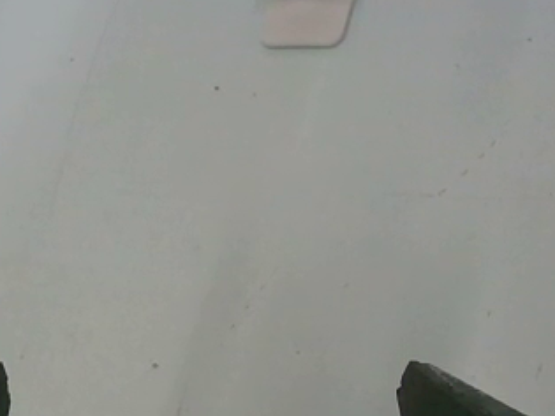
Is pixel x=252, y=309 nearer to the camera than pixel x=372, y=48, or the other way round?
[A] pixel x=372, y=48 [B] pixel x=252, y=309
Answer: B
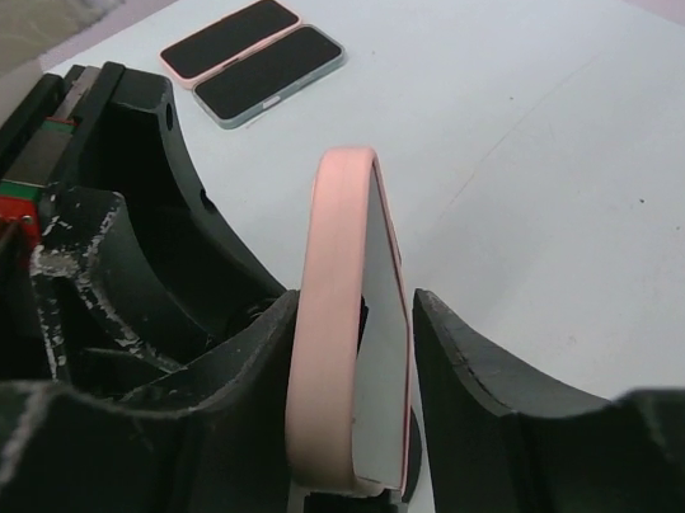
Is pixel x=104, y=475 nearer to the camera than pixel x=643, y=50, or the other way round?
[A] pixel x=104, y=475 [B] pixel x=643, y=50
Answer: A
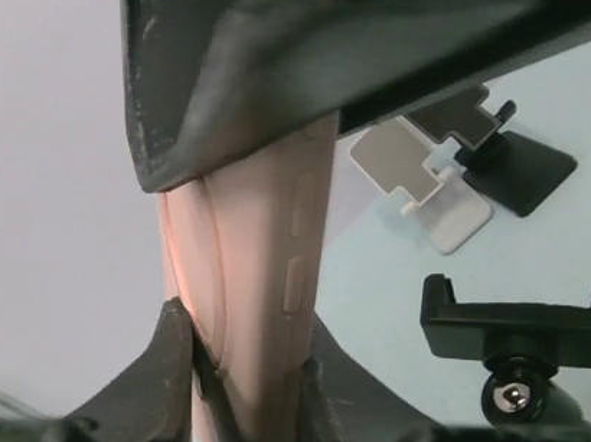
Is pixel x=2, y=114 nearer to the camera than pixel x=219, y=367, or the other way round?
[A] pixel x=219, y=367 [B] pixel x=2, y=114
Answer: A
